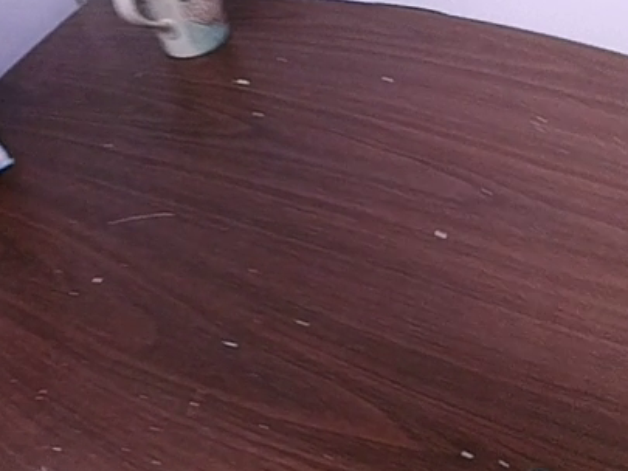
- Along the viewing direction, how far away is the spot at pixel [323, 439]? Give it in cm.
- About 28.3 cm
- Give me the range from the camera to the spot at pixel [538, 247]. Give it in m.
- About 0.340 m
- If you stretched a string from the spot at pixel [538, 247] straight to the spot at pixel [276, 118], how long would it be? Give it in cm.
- About 24.2 cm
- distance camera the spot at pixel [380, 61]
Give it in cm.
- About 48.3 cm
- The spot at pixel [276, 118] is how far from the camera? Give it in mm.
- About 449 mm
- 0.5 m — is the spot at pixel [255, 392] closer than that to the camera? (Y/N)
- Y
